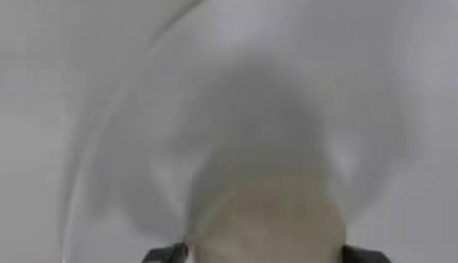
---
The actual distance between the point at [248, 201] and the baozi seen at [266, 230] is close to 0.019 meters.
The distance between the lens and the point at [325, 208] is 0.235 meters.
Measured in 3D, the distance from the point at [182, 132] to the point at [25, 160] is 0.084 meters.
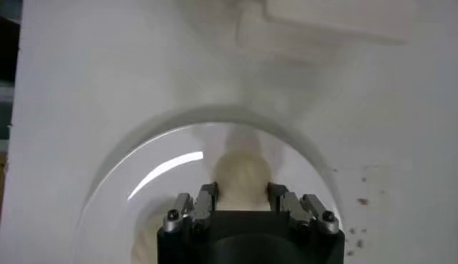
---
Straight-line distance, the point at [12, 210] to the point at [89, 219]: 0.099 meters.
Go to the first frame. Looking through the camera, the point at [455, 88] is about 0.246 meters away.
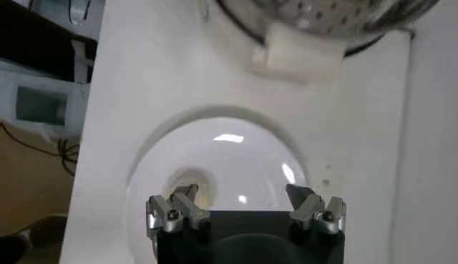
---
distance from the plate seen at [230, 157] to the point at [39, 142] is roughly 1.103 meters
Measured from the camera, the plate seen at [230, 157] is 0.414 meters away.
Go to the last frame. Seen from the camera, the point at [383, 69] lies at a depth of 0.466 meters.
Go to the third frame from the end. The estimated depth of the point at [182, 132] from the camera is 0.227 meters.
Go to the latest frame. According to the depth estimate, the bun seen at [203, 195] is 0.408 meters from the camera.
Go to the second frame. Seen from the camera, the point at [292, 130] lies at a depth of 0.322 meters.
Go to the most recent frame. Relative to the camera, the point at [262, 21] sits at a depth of 0.264 meters.
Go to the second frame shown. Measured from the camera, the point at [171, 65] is 0.306 meters away.
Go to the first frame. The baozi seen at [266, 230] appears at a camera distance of 0.244 meters.
